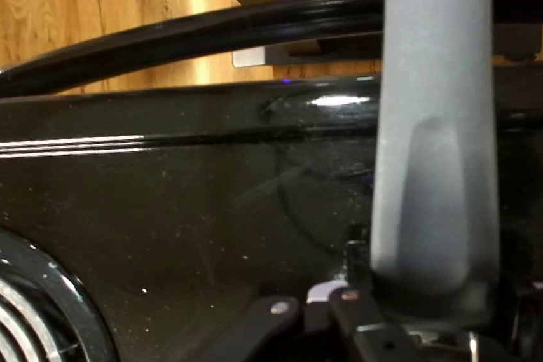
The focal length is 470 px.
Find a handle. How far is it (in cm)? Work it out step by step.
Location: (432, 158)
Edge pixels: (375, 163), (497, 163)
Span in the image = 497 - 375 = 122 px
Actual span ≈ 3.9 cm
Distance = focal length * actual span / span in the image = 470 * 3.9 / 122 = 15.0 cm
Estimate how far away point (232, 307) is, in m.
0.233
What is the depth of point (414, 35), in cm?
15.3
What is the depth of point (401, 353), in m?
0.095
